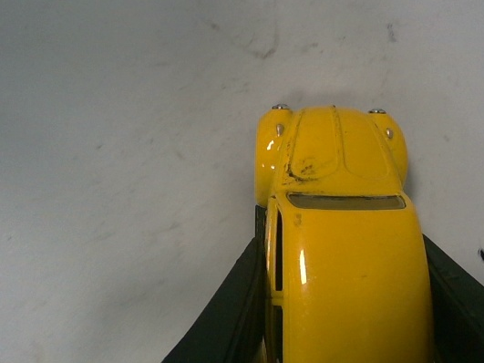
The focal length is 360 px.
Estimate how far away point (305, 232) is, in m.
0.079
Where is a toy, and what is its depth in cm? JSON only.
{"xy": [349, 295], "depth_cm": 7.3}
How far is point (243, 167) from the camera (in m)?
0.120
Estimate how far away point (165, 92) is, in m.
0.124
